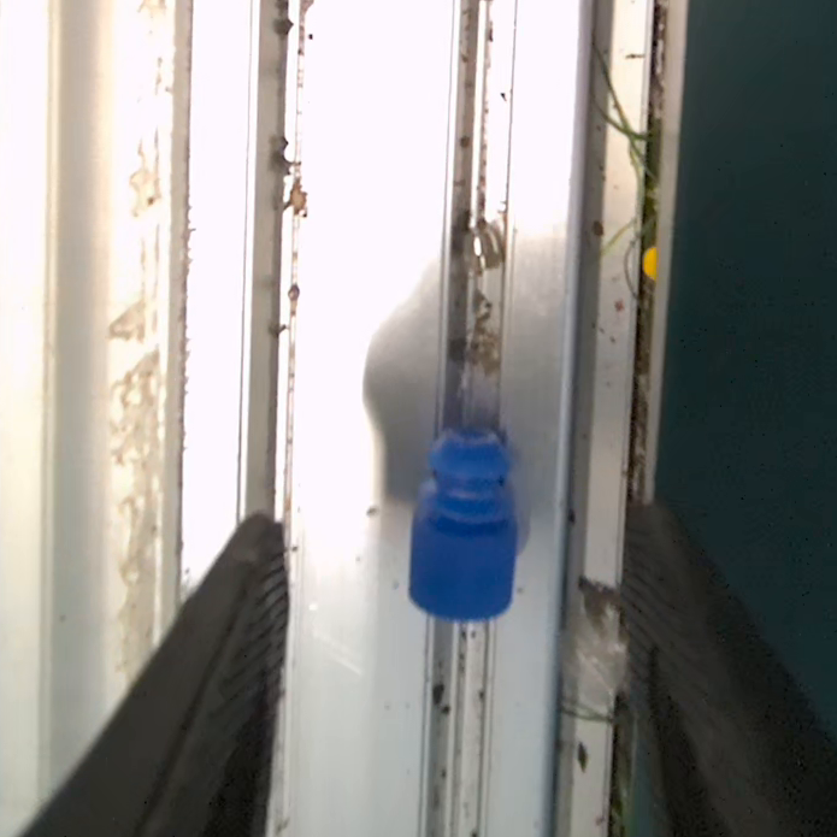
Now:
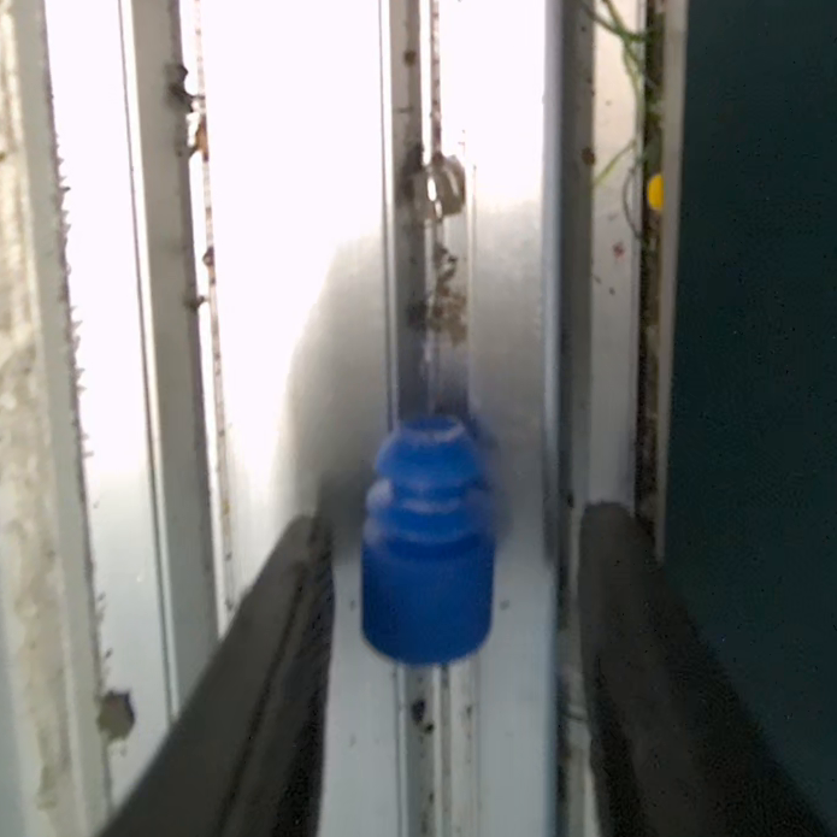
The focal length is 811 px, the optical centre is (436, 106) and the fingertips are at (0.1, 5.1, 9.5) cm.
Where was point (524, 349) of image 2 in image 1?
[545, 377]
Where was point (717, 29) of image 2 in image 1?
[701, 136]
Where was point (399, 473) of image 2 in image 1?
[446, 467]
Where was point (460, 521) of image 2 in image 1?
[493, 508]
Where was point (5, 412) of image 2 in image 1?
[131, 406]
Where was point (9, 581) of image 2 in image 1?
[117, 549]
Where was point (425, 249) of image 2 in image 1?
[468, 296]
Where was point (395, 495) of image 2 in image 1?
[441, 485]
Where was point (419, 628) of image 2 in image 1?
[457, 590]
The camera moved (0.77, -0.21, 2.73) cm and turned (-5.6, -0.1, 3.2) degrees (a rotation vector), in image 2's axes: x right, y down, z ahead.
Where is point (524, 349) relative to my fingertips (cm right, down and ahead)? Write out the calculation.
In image 1: (545, 377)
Lens distortion: small, but non-square pixels can throw off triangulation
Depth by eye ≈ 9.1 cm
Right of the camera = (x − centre x) × depth / focal length = (524 − 436) × 9.1 / 811 = 1.0 cm
Down from the camera = (y − centre y) × depth / focal length = (349 − 106) × 9.1 / 811 = 2.7 cm
Offset = (right, down, depth) − fingertips = (1.0, 2.7, 9.1) − (0.1, 5.1, 9.5) = (0.9, -2.4, -0.4) cm
Between the fingers? no
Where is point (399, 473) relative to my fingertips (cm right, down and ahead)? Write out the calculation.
In image 1: (446, 467)
Lens distortion: small
With the camera's turn undone = (446, 467) rotated by (5.6, 0.1, -3.2) degrees = (464, 375)
Parallax in y = 375 − 473 = -98 px
Pixels from centre = 375 − 106 = 269 px
Depth = (focal length × move down − pixels from centre × move ahead) / parallax = (811 × (-0.21) − 269 × 2.73) / (-98) = (-170.31 − 734.37) / (-98) = -904.68 / (-98) = 9.2 cm
Right of the camera ≈ -0.4 cm
Down from the camera ≈ 3.9 cm
Offset = (right, down, depth) − fingertips = (-0.4, 3.9, 9.2) − (0.1, 5.1, 9.5) = (-0.5, -1.2, -0.3) cm
Between the fingers? maybe
